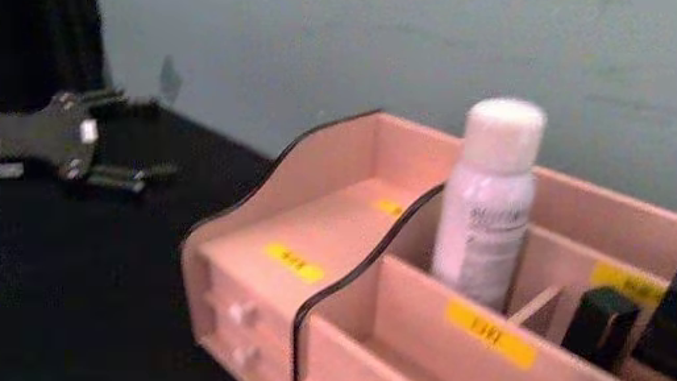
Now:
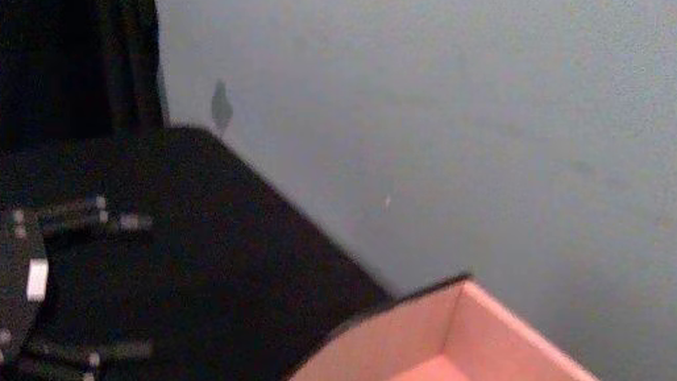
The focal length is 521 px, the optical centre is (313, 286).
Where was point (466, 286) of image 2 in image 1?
[381, 116]
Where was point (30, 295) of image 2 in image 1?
[87, 141]
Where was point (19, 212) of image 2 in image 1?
[65, 95]
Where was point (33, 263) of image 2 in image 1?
[85, 122]
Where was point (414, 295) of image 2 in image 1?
[347, 119]
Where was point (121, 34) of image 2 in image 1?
[69, 32]
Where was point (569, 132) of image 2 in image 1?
[436, 18]
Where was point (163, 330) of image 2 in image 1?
[160, 226]
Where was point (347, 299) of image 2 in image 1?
hidden
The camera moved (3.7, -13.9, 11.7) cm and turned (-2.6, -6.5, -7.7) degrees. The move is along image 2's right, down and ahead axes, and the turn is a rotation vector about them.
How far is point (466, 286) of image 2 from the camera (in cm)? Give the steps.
Same point in image 1: (381, 116)
Lens distortion: small
Without the rotation = (381, 116) rotated by (2.6, 6.5, 7.7) degrees = (469, 100)
Shift in y = 100 - 286 = -186 px
Pixels from centre = 100 - 286 = -186 px
Depth = (focal length × move down - pixels from centre × move ahead) / shift = (521 × (-13.9) - (-186) × 11.7) / (-186) = (-7241.9 - (-2176.2)) / (-186) = -5065.7 / (-186) = 27.2 cm
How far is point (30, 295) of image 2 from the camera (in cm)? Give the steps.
Same point in image 1: (87, 141)
Lens distortion: small
Without the rotation = (87, 141) rotated by (2.6, 6.5, 7.7) degrees = (173, 97)
Shift in y = 97 - 295 = -198 px
Pixels from centre = 97 - 286 = -189 px
Depth = (focal length × move down - pixels from centre × move ahead) / shift = (521 × (-13.9) - (-189) × 11.7) / (-198) = (-7241.9 - (-2211.3)) / (-198) = -5030.6 / (-198) = 25.4 cm
